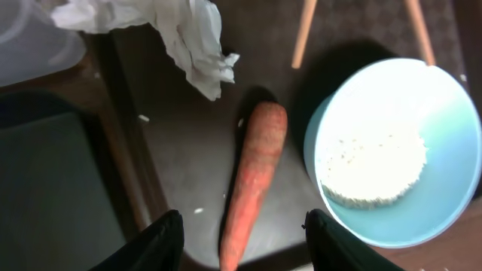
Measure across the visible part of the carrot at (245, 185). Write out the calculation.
Actual size ≈ 2.2 cm
Edges: (235, 183), (266, 190)
Size in pixels = √((266 − 235)² + (190 − 183)²) = 32 px
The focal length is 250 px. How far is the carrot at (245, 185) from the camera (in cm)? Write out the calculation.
Depth = focal length × actual size ÷ size in pixels = 250 × 2.2 ÷ 32 = 17.2 cm
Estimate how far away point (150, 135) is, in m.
0.172
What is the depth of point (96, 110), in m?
0.166
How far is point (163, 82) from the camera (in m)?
0.172
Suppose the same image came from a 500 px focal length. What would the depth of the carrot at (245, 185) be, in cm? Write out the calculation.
Depth = focal length × actual size ÷ size in pixels = 500 × 2.2 ÷ 32 = 34.4 cm
